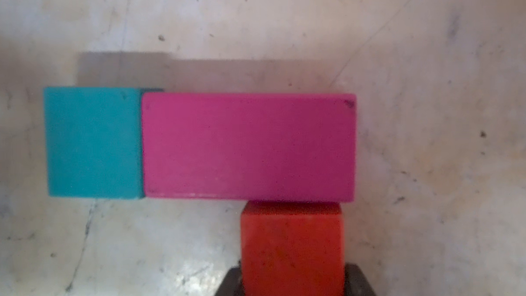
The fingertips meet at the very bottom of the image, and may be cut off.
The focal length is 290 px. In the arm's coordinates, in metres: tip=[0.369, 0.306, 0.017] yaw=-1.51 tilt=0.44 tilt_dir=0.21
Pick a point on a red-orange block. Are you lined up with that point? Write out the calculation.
Red-orange block: at (292, 228)
Going straight down, the gripper lands at: (290, 292)
Error right in the image ~ 0.001 m
Error up in the image ~ 0.024 m
Image right, in the arm's axes = (cos(yaw), sin(yaw)) = (cos(-1.51), sin(-1.51)) = (0.061, -0.998)
Image up, in the arm's axes = (-sin(yaw), cos(yaw)) = (0.998, 0.061)
Move = error right * image right + error up * image up = 0.001 * (0.061, -0.998) + 0.024 * (0.998, 0.061) = (0.024, 0.000) m
Target = tip + move = (0.369, 0.306) + (0.024, 0.000) = (0.393, 0.306) m
Distance to move = sqrt(0.024**2 + 0.000**2) = 0.024 m
Lined up (within 0.02 m)? 0.024 >= 0.02, so no
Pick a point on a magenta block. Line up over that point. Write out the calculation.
Magenta block: at (249, 146)
Going straight down, the gripper lands at: (290, 292)
Error right in the image ~ -0.011 m
Error up in the image ~ 0.046 m
Image right, in the arm's axes = (cos(yaw), sin(yaw)) = (cos(-1.51), sin(-1.51)) = (0.061, -0.998)
Image up, in the arm's axes = (-sin(yaw), cos(yaw)) = (0.998, 0.061)
Move = error right * image right + error up * image up = -0.011 * (0.061, -0.998) + 0.046 * (0.998, 0.061) = (0.045, 0.014) m
Target = tip + move = (0.369, 0.306) + (0.045, 0.014) = (0.414, 0.320) m
Distance to move = sqrt(0.045**2 + 0.014**2) = 0.047 m
Lined up to begin with (within 0.02 m)? 0.047 >= 0.02, so no
